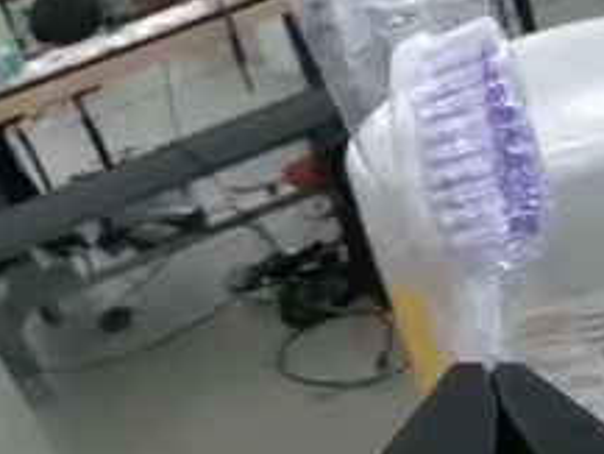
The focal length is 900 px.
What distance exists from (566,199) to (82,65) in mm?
2377

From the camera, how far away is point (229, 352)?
8.242 feet

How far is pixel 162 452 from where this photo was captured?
217.1cm

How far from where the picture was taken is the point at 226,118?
2.73 meters

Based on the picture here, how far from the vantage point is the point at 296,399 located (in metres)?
2.16

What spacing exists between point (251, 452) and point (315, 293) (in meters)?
0.68

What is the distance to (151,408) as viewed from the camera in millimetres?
2388

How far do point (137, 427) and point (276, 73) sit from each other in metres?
1.14

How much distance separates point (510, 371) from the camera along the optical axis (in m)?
0.10

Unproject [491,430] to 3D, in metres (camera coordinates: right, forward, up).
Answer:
(0.018, 0.084, -0.019)

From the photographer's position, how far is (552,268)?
0.566 feet

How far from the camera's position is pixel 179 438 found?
2197mm

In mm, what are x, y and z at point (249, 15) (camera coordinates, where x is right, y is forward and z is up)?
(-130, 2385, 551)
